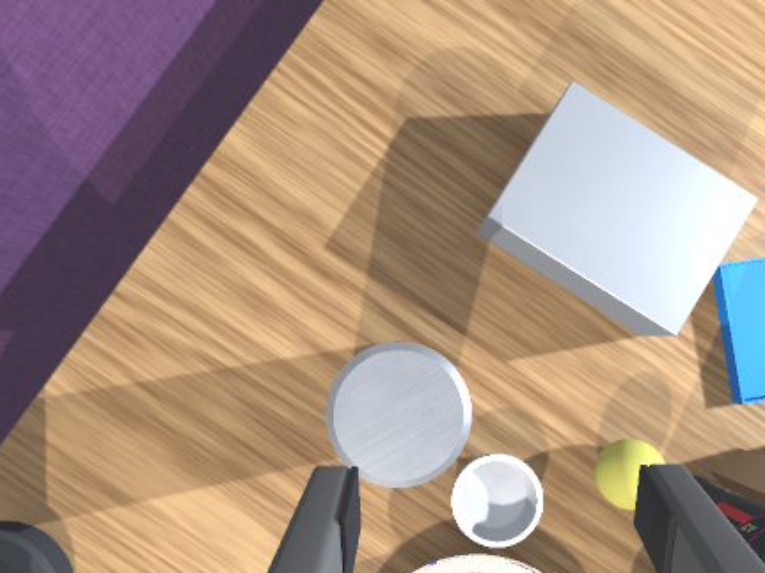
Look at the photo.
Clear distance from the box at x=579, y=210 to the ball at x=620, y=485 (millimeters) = 65
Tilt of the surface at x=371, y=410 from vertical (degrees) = 90
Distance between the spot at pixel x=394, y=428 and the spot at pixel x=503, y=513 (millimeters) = 153
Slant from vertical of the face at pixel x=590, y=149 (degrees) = 90
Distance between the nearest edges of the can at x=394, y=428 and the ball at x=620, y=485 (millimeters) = 96
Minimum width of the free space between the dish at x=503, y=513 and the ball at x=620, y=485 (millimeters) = 34
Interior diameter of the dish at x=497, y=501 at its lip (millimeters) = 49
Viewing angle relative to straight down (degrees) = 5
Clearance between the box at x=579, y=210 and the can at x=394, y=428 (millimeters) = 81
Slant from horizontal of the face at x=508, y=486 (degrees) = 0
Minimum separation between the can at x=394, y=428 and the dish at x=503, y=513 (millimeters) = 27
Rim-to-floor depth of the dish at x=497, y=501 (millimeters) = 16
